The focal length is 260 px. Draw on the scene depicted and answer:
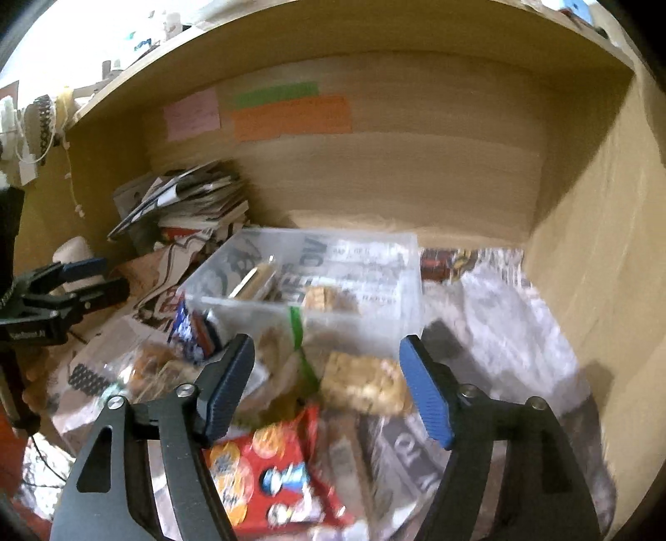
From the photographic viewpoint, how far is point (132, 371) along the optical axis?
0.18 meters

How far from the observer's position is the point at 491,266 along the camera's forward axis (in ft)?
1.21

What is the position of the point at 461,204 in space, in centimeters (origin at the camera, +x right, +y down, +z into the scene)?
(21.4, -11.3, 35.7)

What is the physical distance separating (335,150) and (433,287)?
0.840 ft

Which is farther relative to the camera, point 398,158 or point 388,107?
point 398,158

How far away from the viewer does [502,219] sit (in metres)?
0.34

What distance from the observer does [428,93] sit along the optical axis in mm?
277

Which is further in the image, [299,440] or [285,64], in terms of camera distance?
[285,64]

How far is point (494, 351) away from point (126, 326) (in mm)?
491

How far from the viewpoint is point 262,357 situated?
0.17 meters

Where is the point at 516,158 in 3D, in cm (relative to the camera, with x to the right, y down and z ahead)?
(29.1, -17.8, 28.1)

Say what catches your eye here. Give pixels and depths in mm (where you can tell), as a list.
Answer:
- red snack packet [266,470]: 125 mm
- clear-wrapped cereal bar [362,382]
- clear plastic bin [374,325]

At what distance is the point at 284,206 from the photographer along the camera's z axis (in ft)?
1.48

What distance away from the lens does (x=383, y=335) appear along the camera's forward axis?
20.8 cm

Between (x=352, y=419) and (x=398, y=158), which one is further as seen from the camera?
(x=398, y=158)

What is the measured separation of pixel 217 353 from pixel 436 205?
367mm

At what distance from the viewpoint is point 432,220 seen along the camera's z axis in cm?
38.9

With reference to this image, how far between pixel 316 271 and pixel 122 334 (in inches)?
12.64
